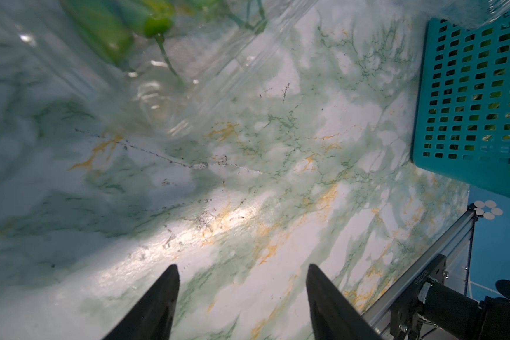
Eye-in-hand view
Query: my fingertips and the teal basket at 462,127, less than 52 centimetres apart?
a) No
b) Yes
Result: b
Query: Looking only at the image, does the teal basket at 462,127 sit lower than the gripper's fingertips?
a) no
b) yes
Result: a
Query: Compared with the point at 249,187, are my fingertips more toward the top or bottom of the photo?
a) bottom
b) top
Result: a
